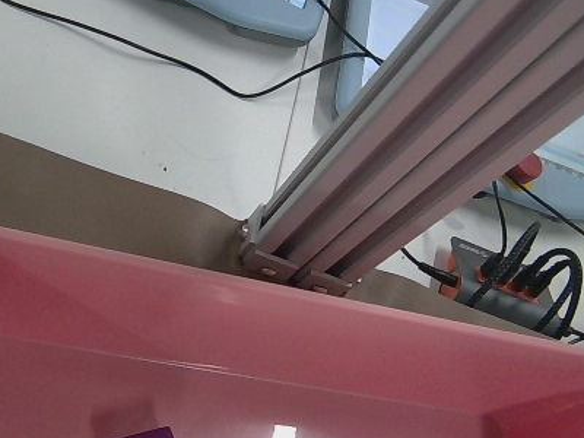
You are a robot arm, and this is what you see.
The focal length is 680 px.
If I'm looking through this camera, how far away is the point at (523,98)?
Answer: 24.3 cm
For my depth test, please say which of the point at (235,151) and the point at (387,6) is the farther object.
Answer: the point at (387,6)
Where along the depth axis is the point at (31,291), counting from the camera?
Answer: 27.6 cm
